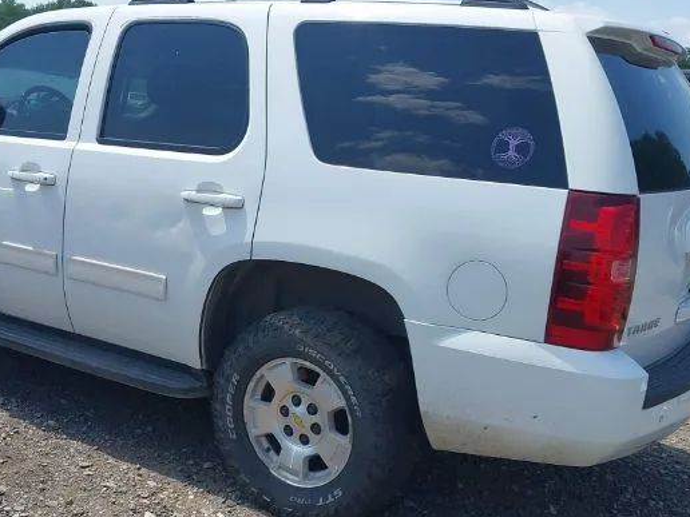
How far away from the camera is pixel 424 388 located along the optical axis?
333 centimetres

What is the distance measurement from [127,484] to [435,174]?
6.00 feet

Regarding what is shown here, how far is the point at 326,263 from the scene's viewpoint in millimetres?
3440

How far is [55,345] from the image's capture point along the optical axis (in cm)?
427

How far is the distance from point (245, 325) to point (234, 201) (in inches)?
25.0

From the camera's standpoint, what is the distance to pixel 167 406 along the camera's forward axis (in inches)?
187

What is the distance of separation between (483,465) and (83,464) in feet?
5.87

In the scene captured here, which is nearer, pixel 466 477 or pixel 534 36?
pixel 534 36

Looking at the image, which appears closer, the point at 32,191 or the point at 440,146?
the point at 440,146

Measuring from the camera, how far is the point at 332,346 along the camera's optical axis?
3458mm

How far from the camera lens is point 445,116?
11.0 feet

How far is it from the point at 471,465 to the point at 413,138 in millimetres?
1679

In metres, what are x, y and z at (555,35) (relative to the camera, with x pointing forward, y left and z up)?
(3.26, -0.72, 0.77)

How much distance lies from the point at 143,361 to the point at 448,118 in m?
1.76

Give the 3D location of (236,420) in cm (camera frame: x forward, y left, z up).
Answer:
(375, 44, -65)

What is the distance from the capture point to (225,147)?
3.73m

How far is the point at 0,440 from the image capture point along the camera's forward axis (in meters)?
4.14

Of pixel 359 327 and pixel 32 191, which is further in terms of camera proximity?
pixel 32 191

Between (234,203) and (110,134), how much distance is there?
83 cm

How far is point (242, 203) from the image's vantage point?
361 centimetres

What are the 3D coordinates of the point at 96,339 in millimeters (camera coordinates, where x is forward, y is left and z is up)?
(4223, 1142, -376)
